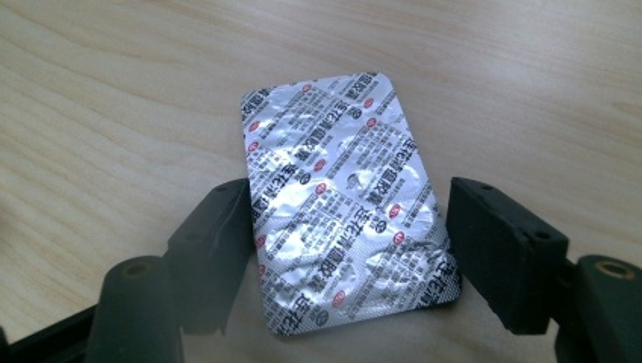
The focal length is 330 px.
### Please work out how wide the silver foil blister pack at (358, 265) is.
4.9cm

### Estimate the camera's range to the silver foil blister pack at (358, 265).
9.4cm

